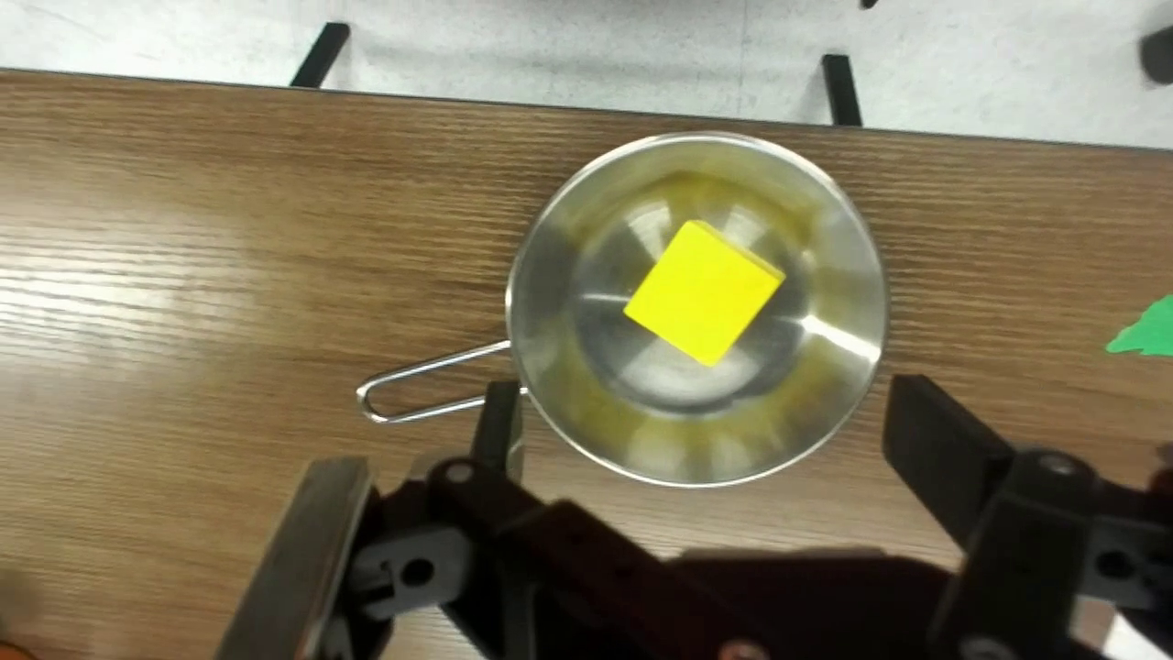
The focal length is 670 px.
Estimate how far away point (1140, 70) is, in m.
0.857
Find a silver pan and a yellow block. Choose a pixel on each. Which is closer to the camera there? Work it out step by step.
Silver pan: at (587, 402), depth ≈ 27.6 cm
Yellow block: at (703, 294), depth ≈ 23.9 cm
Compare the depths: 23.9 < 27.6
Closer to the camera: yellow block
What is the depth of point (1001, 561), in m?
0.085
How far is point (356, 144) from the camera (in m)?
0.260
